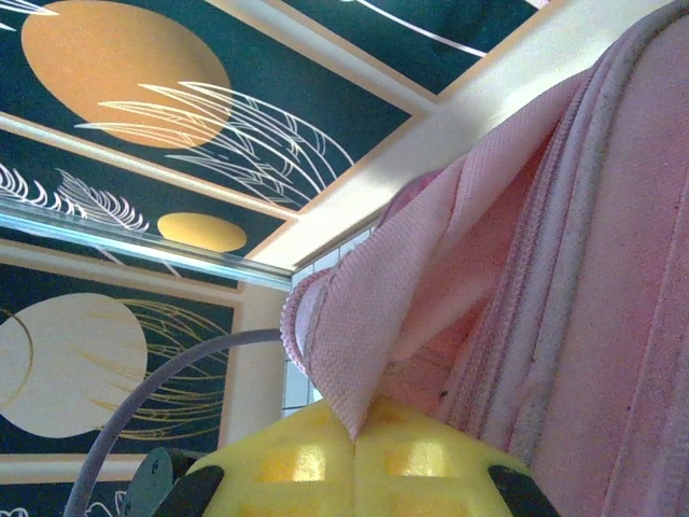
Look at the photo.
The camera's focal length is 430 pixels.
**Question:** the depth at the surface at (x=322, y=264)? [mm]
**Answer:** Its depth is about 896 millimeters.

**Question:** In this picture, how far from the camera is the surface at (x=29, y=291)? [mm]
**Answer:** Somewhere near 758 millimeters.

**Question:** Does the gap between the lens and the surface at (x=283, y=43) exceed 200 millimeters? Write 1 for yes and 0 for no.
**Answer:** 1

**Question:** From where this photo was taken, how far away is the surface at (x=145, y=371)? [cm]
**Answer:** Roughly 82.4 centimeters from the viewpoint.

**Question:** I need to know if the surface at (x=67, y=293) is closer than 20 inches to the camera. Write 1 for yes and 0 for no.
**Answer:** 0

